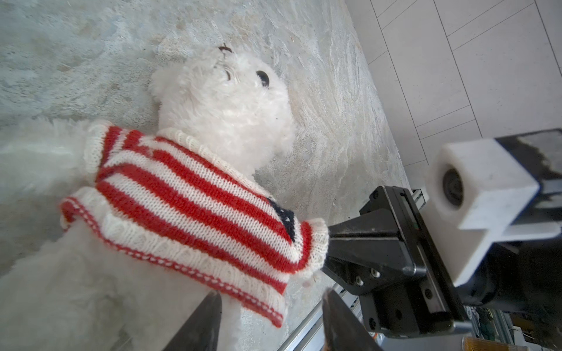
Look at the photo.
Measured against the claw, the teddy bear near 174,228 lies left.
For the fingertips to be even with the teddy bear near 174,228, the arm must advance 3 cm.
In this image, the depth of the striped sweater near 172,207 is roughly 11 cm.
To be in line with the striped sweater near 172,207, the fingertips should slide 6 cm left.
To bring the jaws onto the teddy bear near 174,228 vertically in the wrist view, the gripper should travel 2 cm up.
In this camera frame, the fingers aim at the striped sweater near 172,207 once they move up.
